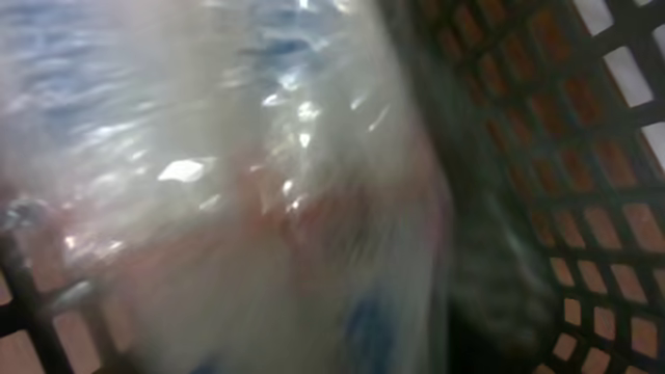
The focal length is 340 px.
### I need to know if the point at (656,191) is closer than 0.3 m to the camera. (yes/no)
yes

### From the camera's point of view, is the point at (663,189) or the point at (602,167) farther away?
point at (602,167)

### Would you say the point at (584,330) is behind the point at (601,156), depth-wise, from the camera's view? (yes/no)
yes

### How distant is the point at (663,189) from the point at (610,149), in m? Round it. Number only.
0.03

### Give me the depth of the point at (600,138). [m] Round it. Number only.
0.18

